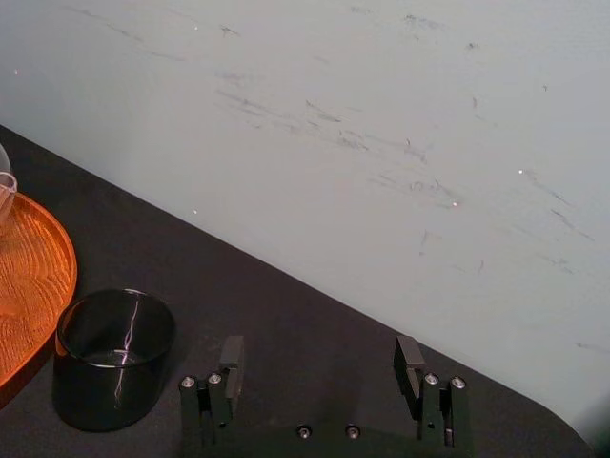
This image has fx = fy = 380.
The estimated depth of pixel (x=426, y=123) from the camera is thirty-five centimetres.
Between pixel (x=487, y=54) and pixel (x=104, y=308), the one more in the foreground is pixel (x=104, y=308).
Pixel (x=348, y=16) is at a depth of thirty-four centimetres.
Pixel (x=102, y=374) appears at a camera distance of twenty centimetres.
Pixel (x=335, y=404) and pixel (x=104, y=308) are nineteen centimetres apart.
